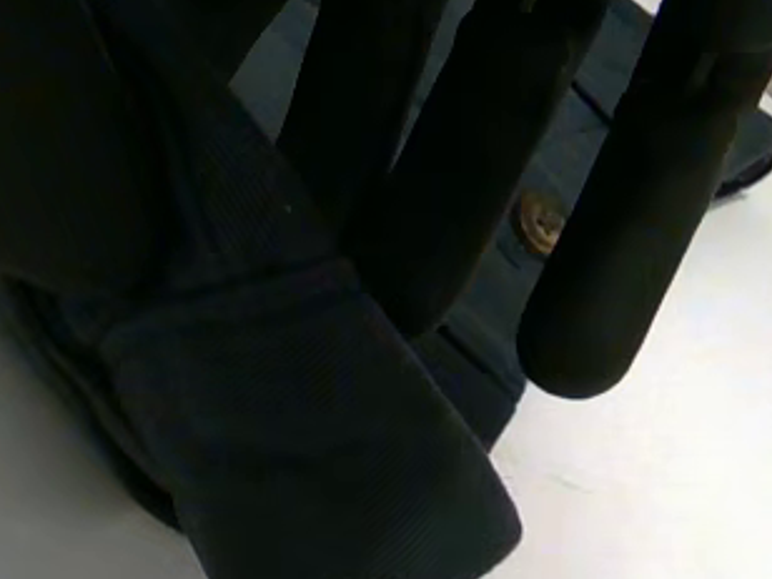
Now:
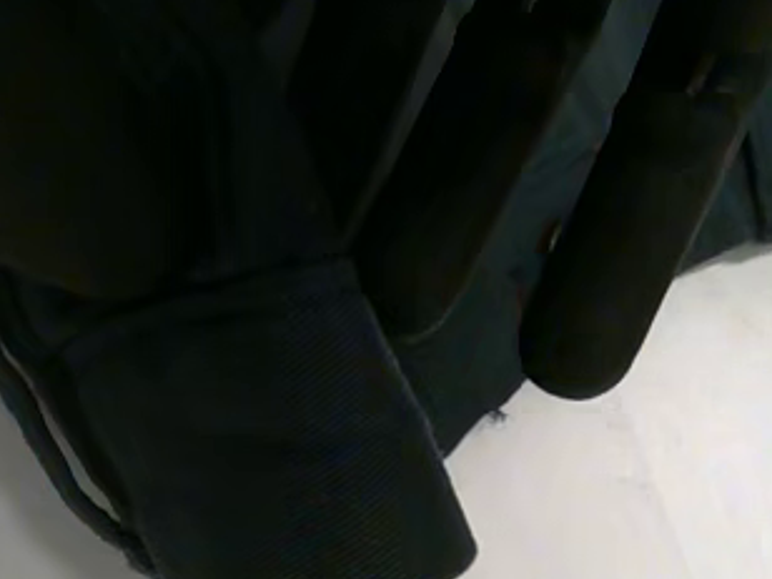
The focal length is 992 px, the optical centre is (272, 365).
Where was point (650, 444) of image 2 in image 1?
out of view
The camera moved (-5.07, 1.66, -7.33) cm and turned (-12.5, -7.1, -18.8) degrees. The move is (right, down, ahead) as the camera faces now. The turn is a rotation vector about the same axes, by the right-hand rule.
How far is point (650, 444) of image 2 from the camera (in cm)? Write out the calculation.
In image 1: out of view, so can't triangulate
Depth ≈ 24.2 cm
